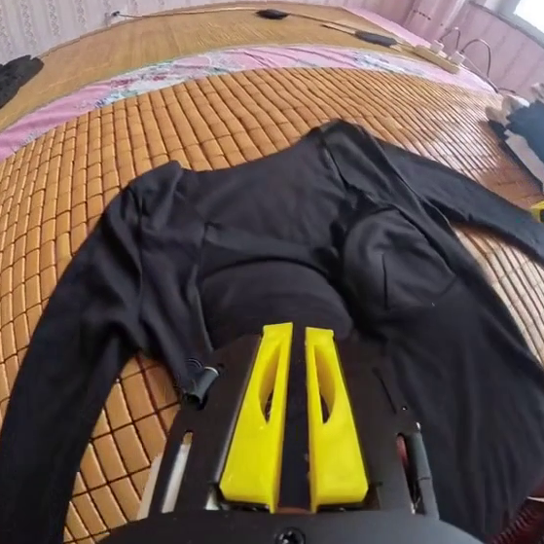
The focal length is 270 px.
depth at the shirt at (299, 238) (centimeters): 29.1
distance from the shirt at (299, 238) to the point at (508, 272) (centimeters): 31.5
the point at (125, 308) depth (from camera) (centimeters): 22.6
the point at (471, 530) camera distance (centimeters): 14.5
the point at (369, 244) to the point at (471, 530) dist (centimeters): 33.6
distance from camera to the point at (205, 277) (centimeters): 25.9
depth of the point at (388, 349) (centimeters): 23.4
